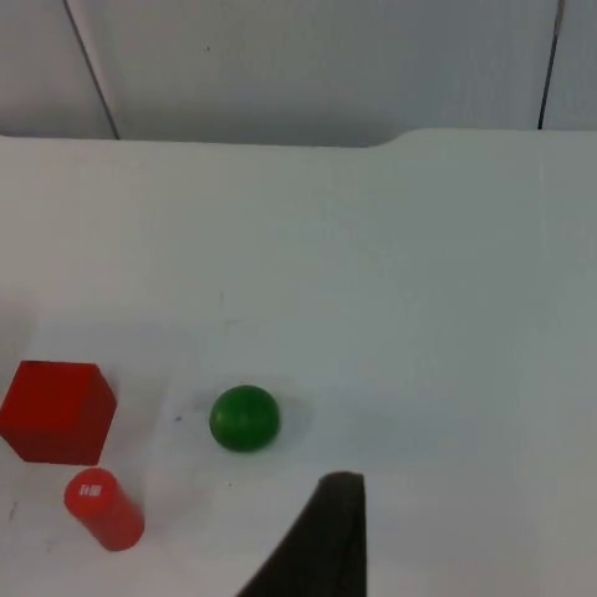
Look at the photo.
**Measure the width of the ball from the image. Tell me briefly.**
Best guess: 45 mm.

